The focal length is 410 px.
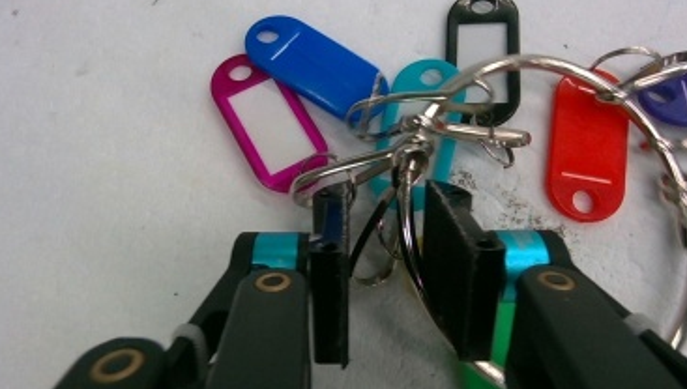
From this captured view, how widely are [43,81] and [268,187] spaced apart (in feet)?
0.253

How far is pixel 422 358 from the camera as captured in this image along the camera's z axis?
0.343 ft

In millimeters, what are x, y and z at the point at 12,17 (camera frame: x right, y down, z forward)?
(-103, -55, 128)

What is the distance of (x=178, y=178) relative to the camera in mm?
115

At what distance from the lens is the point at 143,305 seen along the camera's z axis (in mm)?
106

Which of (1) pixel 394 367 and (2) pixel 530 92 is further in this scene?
(2) pixel 530 92

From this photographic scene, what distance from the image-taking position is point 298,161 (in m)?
0.116

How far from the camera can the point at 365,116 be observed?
4.49 inches

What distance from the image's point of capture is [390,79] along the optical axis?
0.125 metres

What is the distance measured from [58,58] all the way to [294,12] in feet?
0.241

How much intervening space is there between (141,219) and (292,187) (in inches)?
1.69

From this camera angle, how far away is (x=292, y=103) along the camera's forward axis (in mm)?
120

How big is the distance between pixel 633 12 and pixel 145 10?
0.522 feet

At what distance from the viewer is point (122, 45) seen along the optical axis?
0.126 metres

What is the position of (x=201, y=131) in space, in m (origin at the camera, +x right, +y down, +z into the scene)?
(-0.041, -0.018, 0.119)

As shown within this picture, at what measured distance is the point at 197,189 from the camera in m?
0.115

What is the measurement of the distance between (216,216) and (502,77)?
93 millimetres

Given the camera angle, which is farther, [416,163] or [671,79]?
[671,79]

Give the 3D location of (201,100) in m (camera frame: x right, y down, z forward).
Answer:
(-0.042, -0.028, 0.122)

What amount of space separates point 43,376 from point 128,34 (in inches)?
3.92

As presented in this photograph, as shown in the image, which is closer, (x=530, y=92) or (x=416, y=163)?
(x=416, y=163)
